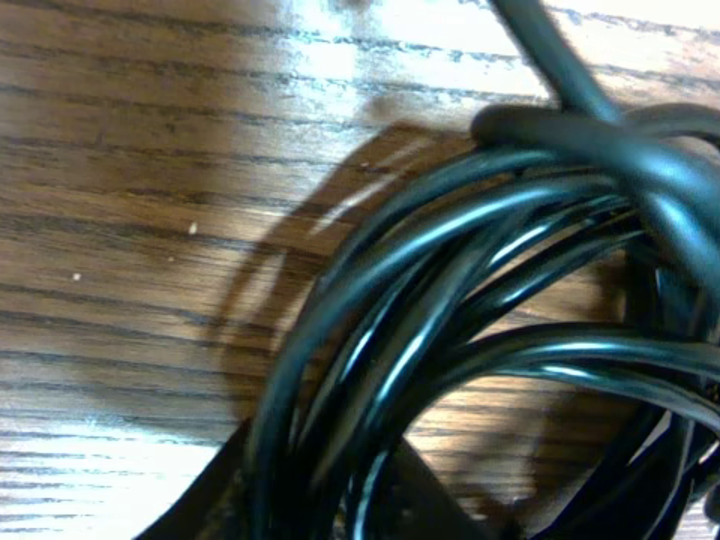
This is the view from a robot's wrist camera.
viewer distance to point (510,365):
8.3 cm
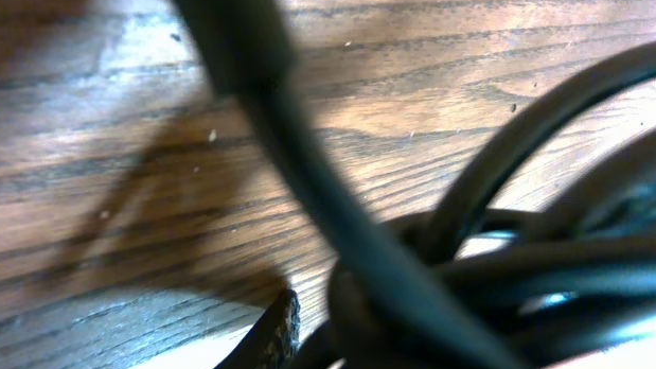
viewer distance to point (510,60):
10.4 cm
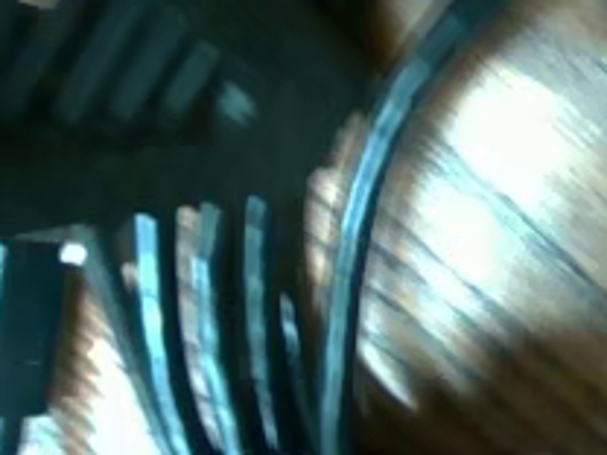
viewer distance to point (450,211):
10.8 cm
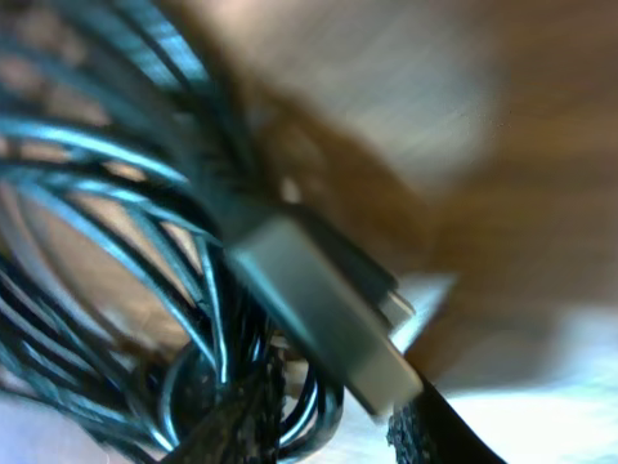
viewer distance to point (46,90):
9.9 cm
